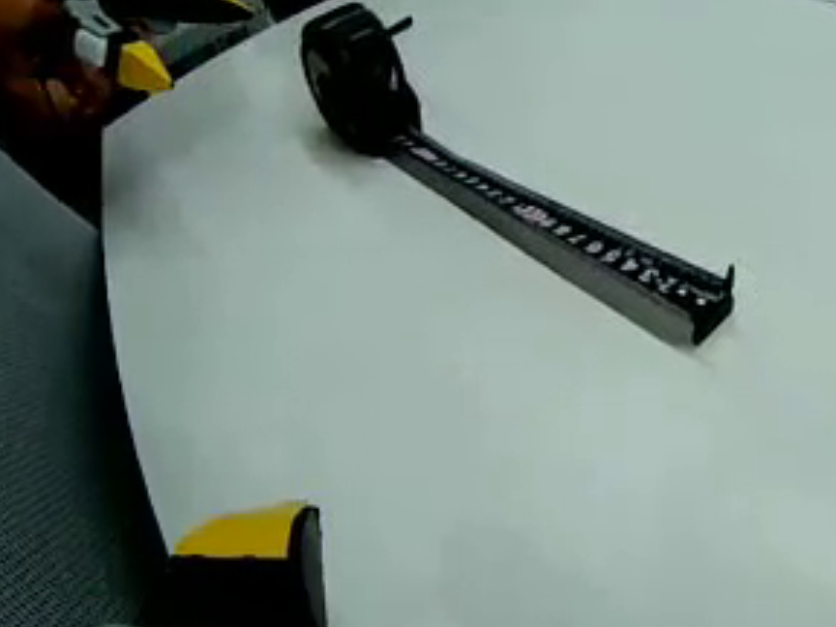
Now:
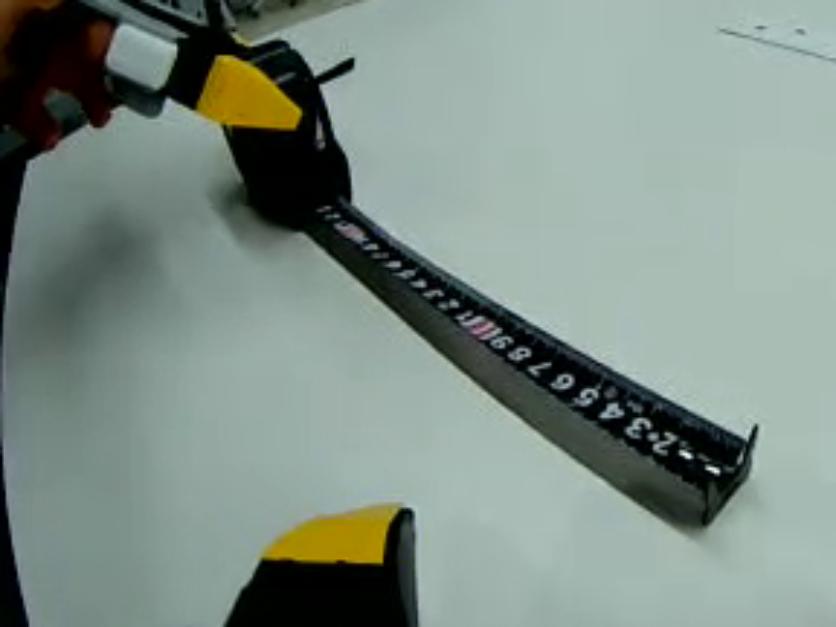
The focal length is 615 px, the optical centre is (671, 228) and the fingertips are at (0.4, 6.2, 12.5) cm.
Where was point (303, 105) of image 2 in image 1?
[378, 55]
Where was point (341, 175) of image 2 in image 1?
[412, 110]
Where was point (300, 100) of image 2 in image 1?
[375, 50]
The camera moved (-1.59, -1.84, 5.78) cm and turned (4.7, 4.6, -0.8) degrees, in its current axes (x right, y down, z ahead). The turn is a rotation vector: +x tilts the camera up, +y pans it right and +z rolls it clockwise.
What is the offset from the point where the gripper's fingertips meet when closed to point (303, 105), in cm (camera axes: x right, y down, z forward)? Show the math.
In image 1: (378, 55)
Lens distortion: too large to triangulate
Depth: about 25.0 cm
Right of the camera: about -17.5 cm
Down from the camera: about -5.8 cm
From the fingertips = (right, down, depth) - fingertips = (-17.5, -5.8, 25.0) - (0.4, 6.2, 12.5) = (-17.9, -12.0, 12.5) cm
Between the fingers? no
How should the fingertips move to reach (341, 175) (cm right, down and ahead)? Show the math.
In image 1: (412, 110)
Lens distortion: too large to triangulate
Depth: about 27.3 cm
Right of the camera: about -16.4 cm
Down from the camera: about -2.6 cm
From the fingertips = (right, down, depth) - fingertips = (-16.4, -2.6, 27.3) - (0.4, 6.2, 12.5) = (-16.8, -8.8, 14.8) cm
Between the fingers? no
